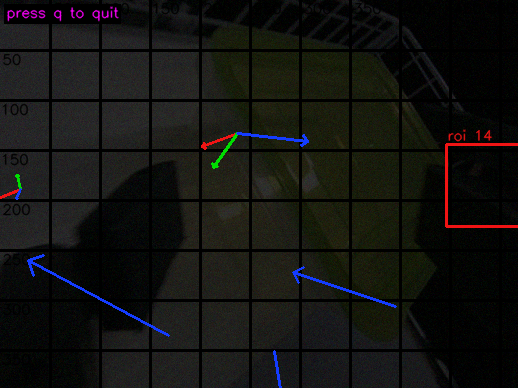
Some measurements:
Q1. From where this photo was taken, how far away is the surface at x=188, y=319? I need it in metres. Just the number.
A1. 0.33

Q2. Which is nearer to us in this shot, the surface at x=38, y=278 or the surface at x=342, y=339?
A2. surface at x=38, y=278

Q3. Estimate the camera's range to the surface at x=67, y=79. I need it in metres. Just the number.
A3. 0.36

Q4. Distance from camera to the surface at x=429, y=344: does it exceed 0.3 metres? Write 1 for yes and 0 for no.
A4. 1

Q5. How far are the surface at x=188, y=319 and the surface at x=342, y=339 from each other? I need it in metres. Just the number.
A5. 0.21

